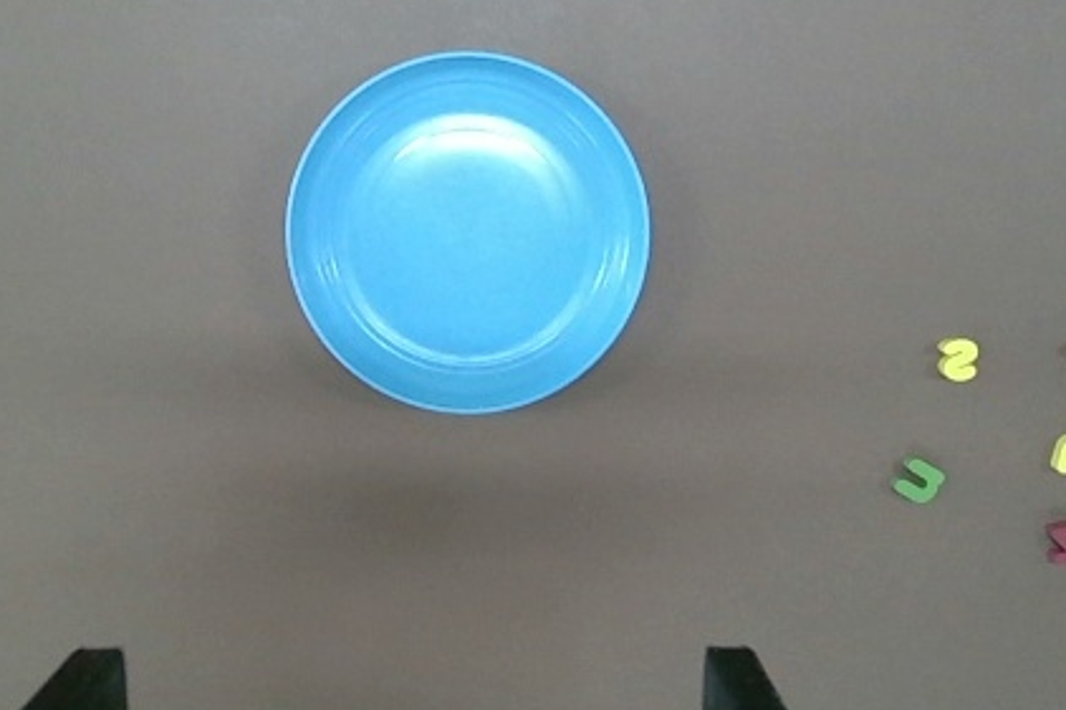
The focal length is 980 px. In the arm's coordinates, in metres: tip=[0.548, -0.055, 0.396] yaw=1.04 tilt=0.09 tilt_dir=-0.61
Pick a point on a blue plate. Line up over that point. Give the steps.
Blue plate: pixel (471, 236)
Spot straight below the gripper: (466, 284)
Offset right in the picture ≈ 0.003 m
Offset up in the picture ≈ 0.027 m
Picture right, in the arm's axes = (cos(yaw), sin(yaw)) = (cos(1.04), sin(1.04)) = (0.506, 0.862)
Picture up, in the arm's axes = (-sin(yaw), cos(yaw)) = (-0.862, 0.506)
Move = offset right * picture right + offset up * picture up = 0.003 * (0.506, 0.862) + 0.027 * (-0.862, 0.506) = (-0.022, 0.016) m
New position = tip + move = (0.548, -0.055) + (-0.022, 0.016) = (0.526, -0.039) m
Length of the move = sqrt((-0.022)^2 + 0.016^2) = 0.027 m
Lined up already (within 0.02 m)? 0.027 >= 0.02, so no
